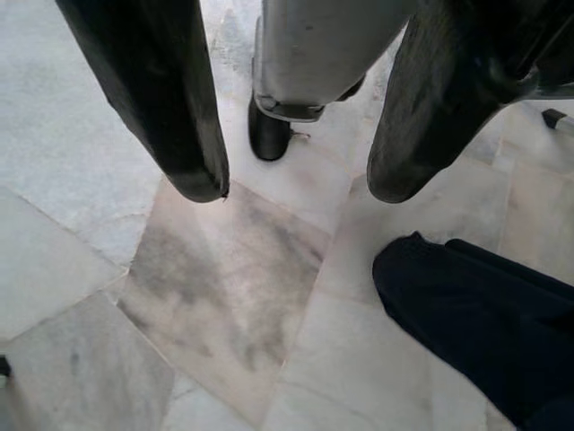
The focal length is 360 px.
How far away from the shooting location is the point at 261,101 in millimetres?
295

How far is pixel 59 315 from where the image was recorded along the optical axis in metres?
0.59

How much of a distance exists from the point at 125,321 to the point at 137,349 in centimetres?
5.4

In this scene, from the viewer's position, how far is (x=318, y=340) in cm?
63.3

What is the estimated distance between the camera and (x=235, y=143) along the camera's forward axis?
0.61m

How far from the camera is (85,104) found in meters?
0.59

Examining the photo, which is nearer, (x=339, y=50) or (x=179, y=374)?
(x=339, y=50)

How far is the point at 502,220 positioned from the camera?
0.66 meters

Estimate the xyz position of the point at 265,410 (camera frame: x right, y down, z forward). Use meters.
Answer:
(-0.039, 0.340, 0.626)

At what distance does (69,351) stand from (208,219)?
32.4 centimetres

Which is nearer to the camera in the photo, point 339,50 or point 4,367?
point 339,50

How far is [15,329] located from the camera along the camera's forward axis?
58.8 cm

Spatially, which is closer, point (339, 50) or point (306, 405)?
point (339, 50)

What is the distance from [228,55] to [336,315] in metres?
0.49

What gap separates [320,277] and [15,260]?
515 millimetres

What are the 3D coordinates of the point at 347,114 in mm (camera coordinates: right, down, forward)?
(106, -185, 625)

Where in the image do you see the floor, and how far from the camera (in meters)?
[224,297], 0.617 meters

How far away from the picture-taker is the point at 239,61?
60.7 centimetres
